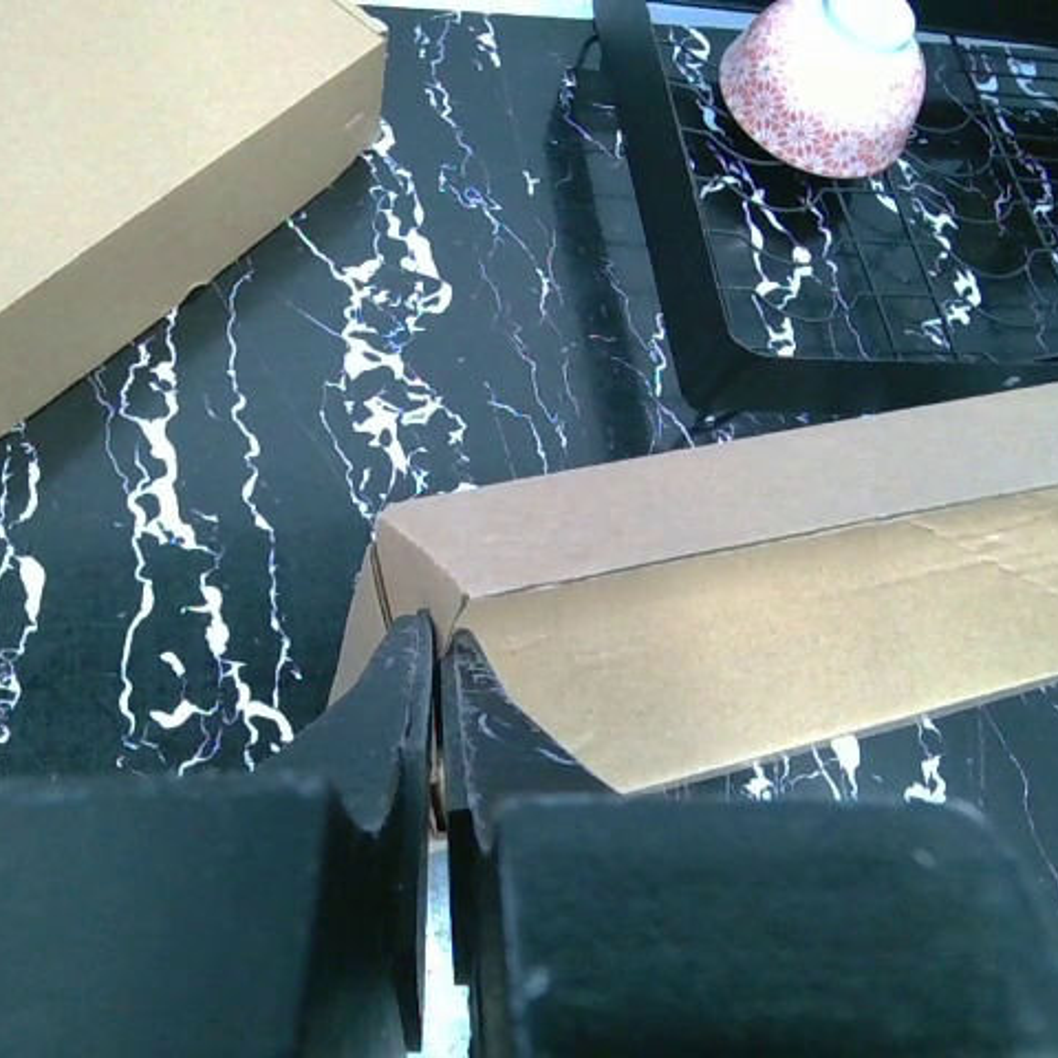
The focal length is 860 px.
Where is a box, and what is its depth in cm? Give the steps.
Pixel: (900, 607)
Edges: (730, 444), (786, 752)
Size in pixels = √((786 - 730)² + (752 - 444)²) = 313 px
Physical size ≈ 6.6 cm
Distance from the camera = focal length · physical size / size in pixels = 860 · 6.6 / 313 = 18.1 cm
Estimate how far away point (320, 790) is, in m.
0.037
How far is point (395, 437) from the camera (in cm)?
39.1
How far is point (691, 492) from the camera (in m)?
0.171
